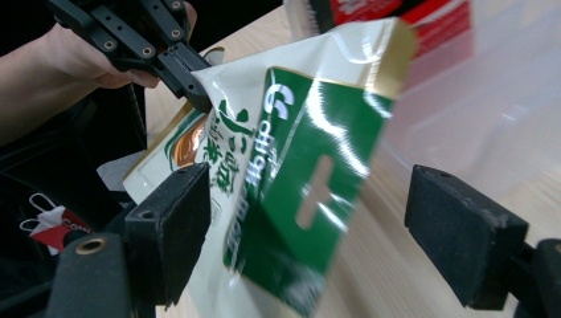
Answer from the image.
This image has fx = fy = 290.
> Give me the range from the camera to the spot at pixel (527, 166). In centimeters, please. Leave out the unit.
17.7
> What's the depth to the spot at pixel (156, 21)? In centimeters, please. Leave out the unit.
17.4
> I'd like the distance from the camera to the spot at pixel (422, 48). In centimeters, please. Leave out the unit.
18.1
> Which is closer: the spot at pixel (469, 232), the spot at pixel (491, 45)?
spot at pixel (469, 232)
> What's the distance from my viewpoint to the spot at pixel (494, 135)? In centimeters, please. Leave out the unit.
19.3
> How far is it from the spot at pixel (156, 21) over to the spot at pixel (125, 45)? In centimeters, please. Leave out the unit.
2.4
> Give an estimate of the distance between the spot at pixel (469, 232) and the spot at pixel (494, 135). In centimeters, please. Leave out the unit.
16.2
